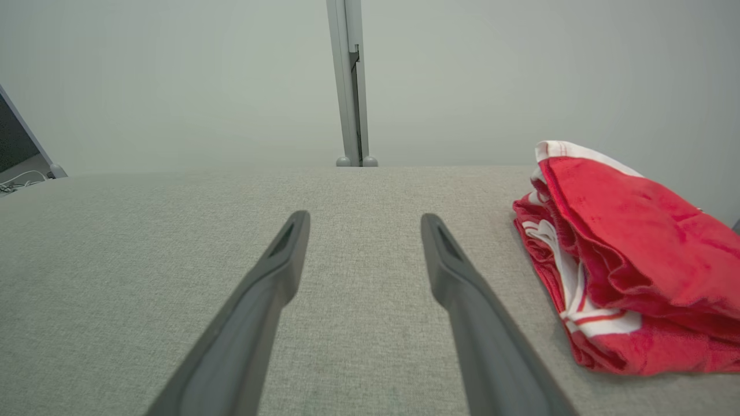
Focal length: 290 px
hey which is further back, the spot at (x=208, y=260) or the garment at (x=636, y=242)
When the spot at (x=208, y=260) and the garment at (x=636, y=242) are compared by camera distance, the farther is the spot at (x=208, y=260).
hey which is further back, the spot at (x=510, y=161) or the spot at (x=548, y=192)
When the spot at (x=510, y=161) and the spot at (x=548, y=192) are compared by camera distance, the farther is the spot at (x=510, y=161).
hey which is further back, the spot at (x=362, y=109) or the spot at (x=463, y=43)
When the spot at (x=362, y=109) and the spot at (x=463, y=43) are compared by camera distance, the farther is the spot at (x=362, y=109).
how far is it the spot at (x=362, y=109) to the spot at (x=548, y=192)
The straight-line distance between the spot at (x=362, y=109) and the spot at (x=548, y=192) is 50.6cm.
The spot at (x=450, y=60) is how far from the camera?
The camera is separated from the spot at (x=450, y=60) by 58.6cm.
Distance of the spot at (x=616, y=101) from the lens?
The spot at (x=616, y=101) has a depth from the camera of 58.5cm.
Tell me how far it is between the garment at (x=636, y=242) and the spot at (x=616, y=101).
The estimated distance from the spot at (x=616, y=101) to the garment at (x=636, y=242) is 59.3cm.
